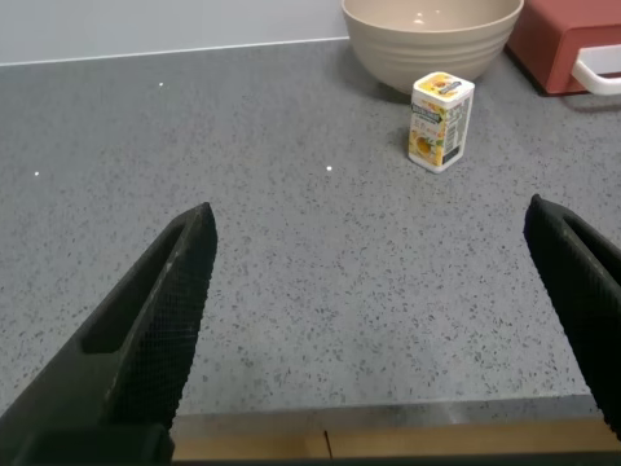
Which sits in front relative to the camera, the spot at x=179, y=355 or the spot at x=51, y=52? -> the spot at x=179, y=355
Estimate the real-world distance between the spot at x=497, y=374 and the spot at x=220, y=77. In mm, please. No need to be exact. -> 513 millimeters
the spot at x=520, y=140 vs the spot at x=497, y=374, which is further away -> the spot at x=520, y=140
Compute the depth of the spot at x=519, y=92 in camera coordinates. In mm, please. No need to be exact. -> 481 millimeters
